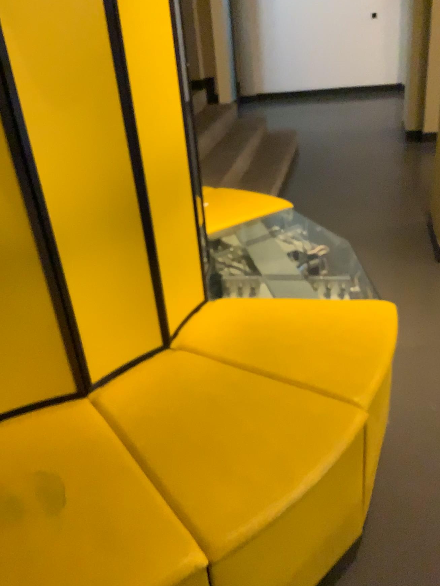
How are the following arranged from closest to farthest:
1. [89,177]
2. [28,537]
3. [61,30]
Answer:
[28,537]
[61,30]
[89,177]

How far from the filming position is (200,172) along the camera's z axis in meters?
3.81

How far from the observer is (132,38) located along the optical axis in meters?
1.28

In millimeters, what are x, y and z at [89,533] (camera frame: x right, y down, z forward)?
(-243, 446, 1012)

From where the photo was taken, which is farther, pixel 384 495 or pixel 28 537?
pixel 384 495

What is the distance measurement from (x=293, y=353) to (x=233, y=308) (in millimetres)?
310

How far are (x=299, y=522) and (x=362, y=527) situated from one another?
0.47 m

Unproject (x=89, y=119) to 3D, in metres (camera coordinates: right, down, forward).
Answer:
(-0.29, -0.39, 1.22)

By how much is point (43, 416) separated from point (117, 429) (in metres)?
0.21

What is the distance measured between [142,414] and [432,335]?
1534 millimetres

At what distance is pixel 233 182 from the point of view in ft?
13.1

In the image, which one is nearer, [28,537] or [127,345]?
[28,537]

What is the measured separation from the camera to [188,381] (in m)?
1.41

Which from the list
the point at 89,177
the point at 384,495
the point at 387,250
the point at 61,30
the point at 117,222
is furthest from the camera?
the point at 387,250

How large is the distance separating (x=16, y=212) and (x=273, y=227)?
145 centimetres

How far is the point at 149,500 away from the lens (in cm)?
108

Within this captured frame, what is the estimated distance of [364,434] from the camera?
4.42 ft

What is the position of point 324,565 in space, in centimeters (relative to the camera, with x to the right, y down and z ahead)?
(26, 68, 135)

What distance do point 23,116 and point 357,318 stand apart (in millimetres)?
1007

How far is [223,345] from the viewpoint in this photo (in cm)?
153

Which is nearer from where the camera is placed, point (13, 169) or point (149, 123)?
point (13, 169)

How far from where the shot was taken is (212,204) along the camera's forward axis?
8.52 ft

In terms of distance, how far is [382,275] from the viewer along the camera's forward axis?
2.88 metres
